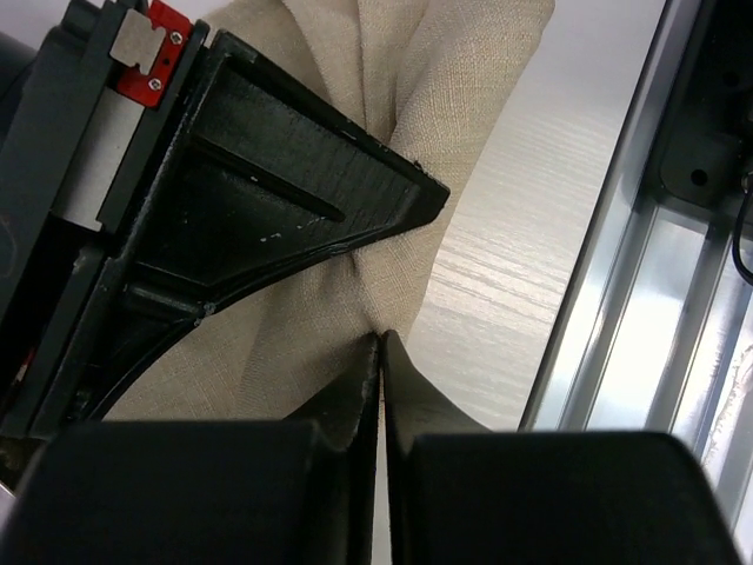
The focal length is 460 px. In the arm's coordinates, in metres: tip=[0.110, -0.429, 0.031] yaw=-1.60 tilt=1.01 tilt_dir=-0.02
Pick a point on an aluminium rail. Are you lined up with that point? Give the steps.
Aluminium rail: at (641, 283)
Going straight down, the gripper lands at: (378, 342)
Offset right in the image ~ 0.098 m
Offset up in the image ~ 0.022 m
Image right, in the arm's axes = (cos(yaw), sin(yaw)) = (cos(-1.60), sin(-1.60)) = (-0.029, -1.000)
Image up, in the arm's axes = (-sin(yaw), cos(yaw)) = (1.000, -0.029)
Move = offset right * image right + offset up * image up = 0.098 * (-0.029, -1.000) + 0.022 * (1.000, -0.029) = (0.019, -0.099) m
New position = tip + move = (0.110, -0.429) + (0.019, -0.099) = (0.129, -0.528) m
Length of the move = sqrt(0.019**2 + (-0.099)**2) = 0.101 m
Lined up (within 0.02 m)? 0.101 >= 0.02, so no
